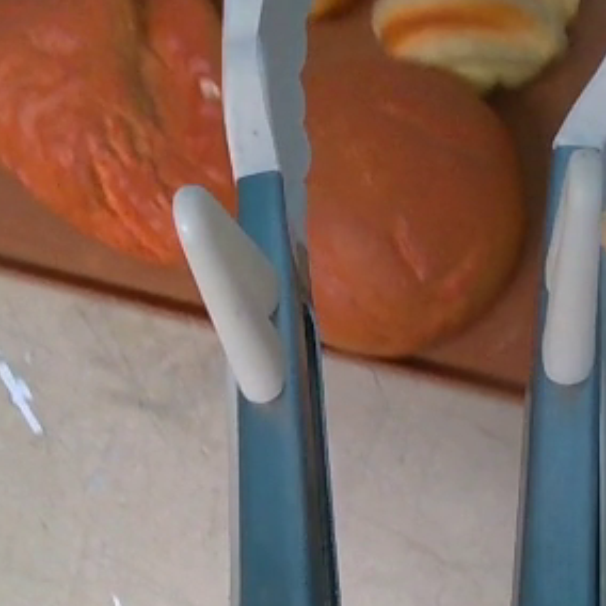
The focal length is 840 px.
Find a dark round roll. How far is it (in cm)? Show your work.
Location: (410, 193)
Endpoints: (415, 65), (418, 354)
Span in the image = √((418 - 415)² + (354 - 65)²) = 289 px
Real span ≈ 9.0 cm
Depth = focal length · real span / span in the image = 840 · 9.0 / 289 = 26.2 cm
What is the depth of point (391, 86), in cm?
25.4
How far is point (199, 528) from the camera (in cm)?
28.6
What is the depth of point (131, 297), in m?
0.300
